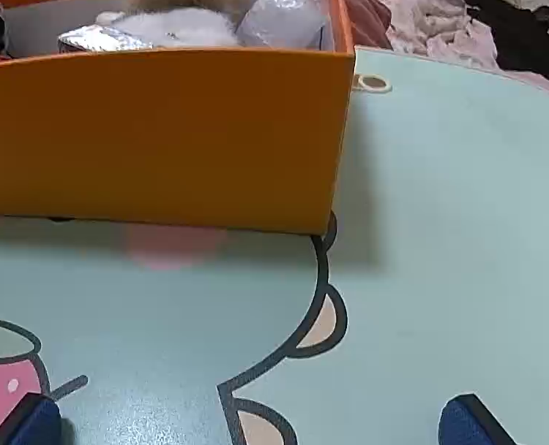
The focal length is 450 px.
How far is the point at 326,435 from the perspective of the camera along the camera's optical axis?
0.381ft

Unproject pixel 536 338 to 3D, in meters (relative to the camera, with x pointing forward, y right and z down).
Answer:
(0.139, 0.095, 0.039)

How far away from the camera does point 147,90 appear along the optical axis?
0.422 ft

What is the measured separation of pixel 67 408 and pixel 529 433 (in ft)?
0.468

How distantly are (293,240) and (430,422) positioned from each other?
81 mm

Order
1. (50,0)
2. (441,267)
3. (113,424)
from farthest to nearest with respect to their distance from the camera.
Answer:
(50,0) > (441,267) > (113,424)

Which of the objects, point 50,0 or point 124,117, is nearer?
point 124,117

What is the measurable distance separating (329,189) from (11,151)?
0.116 metres

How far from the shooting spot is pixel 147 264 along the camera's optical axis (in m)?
0.155

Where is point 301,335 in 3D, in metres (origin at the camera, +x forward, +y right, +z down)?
(0.139, 0.009, 0.035)

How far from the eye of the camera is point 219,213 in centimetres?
16.4

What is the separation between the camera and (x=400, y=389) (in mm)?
126

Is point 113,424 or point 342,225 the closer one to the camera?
point 113,424

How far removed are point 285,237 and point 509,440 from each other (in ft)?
0.350

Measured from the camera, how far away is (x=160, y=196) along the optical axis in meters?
0.160

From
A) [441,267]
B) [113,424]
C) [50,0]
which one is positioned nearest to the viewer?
[113,424]

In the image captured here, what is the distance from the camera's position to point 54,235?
164mm

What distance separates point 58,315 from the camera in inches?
5.42

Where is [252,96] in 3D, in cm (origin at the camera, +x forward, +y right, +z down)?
(12.9, -0.6, -3.7)

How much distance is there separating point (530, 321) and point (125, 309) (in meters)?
0.144

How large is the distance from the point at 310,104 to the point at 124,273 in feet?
0.280

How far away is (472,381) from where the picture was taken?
12.7cm
